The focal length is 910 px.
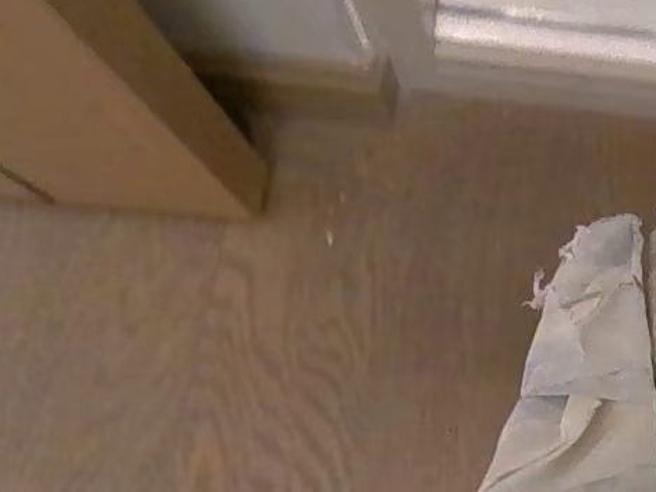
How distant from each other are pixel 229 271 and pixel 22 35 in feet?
0.840

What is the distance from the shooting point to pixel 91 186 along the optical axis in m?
0.678

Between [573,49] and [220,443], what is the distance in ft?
1.220

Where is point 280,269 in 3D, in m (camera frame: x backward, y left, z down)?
(-0.687, 0.030, 0.018)

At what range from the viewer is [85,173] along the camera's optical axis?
656mm

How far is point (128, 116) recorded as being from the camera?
55.4cm

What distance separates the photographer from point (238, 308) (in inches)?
26.95

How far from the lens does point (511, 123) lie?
686 mm

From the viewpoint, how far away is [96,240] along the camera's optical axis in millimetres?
724

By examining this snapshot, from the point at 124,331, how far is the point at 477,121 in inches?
11.77

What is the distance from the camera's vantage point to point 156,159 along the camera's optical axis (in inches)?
23.88

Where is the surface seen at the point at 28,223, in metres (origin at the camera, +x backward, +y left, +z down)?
(-0.740, 0.213, -0.015)

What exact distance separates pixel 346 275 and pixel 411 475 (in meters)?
0.153

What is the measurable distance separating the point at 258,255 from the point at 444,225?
0.138 m

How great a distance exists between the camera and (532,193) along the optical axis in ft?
2.183

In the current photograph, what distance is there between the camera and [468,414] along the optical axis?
2.047 ft

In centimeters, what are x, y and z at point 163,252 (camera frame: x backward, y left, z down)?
(-71.0, 11.4, 0.6)

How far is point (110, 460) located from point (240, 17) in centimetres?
31.5
